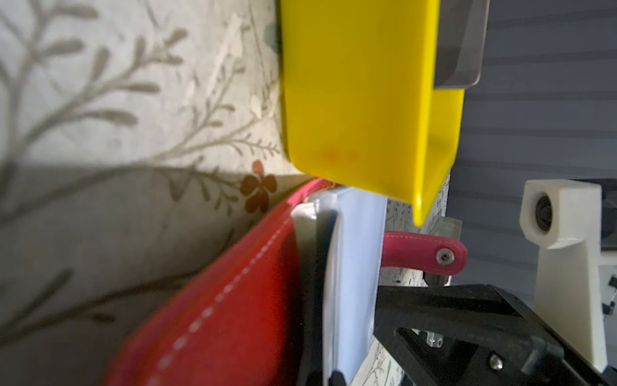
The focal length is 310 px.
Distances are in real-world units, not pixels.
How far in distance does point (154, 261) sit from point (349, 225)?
75 millimetres

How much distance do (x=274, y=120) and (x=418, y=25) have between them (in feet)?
0.141

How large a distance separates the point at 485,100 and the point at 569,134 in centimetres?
14.3

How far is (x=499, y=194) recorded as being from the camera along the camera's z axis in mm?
574

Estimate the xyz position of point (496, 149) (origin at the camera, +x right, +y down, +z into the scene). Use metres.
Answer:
(0.346, -0.074, 0.569)

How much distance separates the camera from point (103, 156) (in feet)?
0.167

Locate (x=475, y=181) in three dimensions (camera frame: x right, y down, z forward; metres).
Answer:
(0.320, -0.020, 0.592)

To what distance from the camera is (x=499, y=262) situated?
1.924 ft

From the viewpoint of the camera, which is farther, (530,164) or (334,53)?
(530,164)

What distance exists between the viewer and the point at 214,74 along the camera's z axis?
0.227 ft

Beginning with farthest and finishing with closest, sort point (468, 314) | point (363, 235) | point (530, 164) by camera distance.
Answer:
point (530, 164)
point (468, 314)
point (363, 235)

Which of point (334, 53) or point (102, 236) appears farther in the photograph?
point (334, 53)

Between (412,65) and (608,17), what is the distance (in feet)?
2.124

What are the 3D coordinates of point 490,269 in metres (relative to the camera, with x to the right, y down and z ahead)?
(0.357, 0.142, 0.596)

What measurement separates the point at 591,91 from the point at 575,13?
0.386ft

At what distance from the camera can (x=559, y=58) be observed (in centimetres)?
51.2

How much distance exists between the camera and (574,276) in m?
0.151

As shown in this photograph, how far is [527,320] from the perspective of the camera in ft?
0.520

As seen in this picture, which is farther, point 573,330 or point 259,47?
point 573,330

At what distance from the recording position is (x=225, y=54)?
0.071 metres

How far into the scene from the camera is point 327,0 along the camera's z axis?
0.075 metres

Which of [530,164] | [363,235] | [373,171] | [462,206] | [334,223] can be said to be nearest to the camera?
[373,171]

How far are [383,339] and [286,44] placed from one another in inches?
5.81
